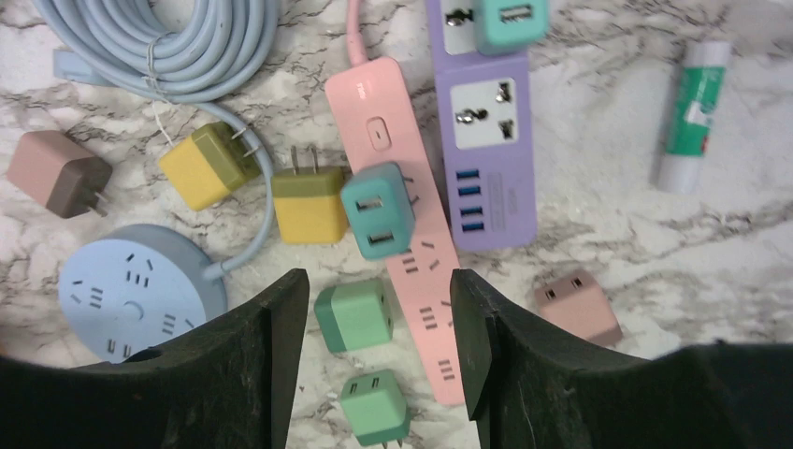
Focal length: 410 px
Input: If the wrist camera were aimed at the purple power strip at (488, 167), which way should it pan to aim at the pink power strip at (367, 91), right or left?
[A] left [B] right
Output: [A] left
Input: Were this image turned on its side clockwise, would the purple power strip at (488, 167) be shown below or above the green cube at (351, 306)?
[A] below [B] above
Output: [A] below
